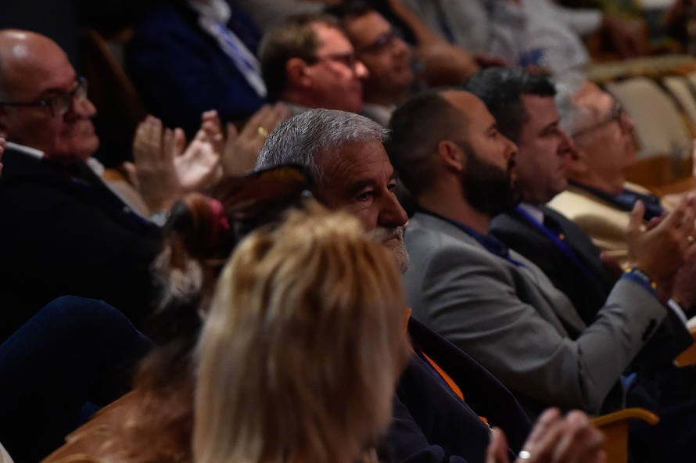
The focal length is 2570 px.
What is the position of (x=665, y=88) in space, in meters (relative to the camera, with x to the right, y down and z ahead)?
(1.46, -0.66, 11.85)

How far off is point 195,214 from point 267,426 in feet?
1.20

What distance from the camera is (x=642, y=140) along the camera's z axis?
1096 centimetres

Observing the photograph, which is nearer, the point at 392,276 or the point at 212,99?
the point at 392,276

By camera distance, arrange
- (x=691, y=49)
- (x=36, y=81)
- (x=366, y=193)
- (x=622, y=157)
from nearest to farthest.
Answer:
(x=366, y=193) < (x=36, y=81) < (x=622, y=157) < (x=691, y=49)

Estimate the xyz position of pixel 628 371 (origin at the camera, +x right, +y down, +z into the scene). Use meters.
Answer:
(0.73, 0.37, 6.73)

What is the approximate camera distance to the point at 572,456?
310cm

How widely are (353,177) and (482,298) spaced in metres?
0.80

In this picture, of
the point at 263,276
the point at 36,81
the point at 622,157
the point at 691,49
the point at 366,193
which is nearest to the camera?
the point at 263,276

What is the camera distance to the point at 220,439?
2.90m

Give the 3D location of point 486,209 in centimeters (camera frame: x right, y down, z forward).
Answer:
(34, -5, 631)

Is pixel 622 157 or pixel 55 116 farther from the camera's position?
pixel 622 157

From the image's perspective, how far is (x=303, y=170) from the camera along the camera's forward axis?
11.1 feet

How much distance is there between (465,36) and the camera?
12.0m

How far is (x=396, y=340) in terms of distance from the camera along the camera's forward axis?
2.97 metres

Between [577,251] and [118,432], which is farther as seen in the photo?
[577,251]

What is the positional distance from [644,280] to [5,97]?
168cm

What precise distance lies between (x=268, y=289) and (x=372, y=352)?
0.14 metres

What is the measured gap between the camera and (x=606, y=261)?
697 centimetres

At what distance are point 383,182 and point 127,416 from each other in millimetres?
1689

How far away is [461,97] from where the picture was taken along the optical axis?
6517 millimetres

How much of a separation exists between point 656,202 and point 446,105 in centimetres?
181

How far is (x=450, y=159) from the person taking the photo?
625 cm
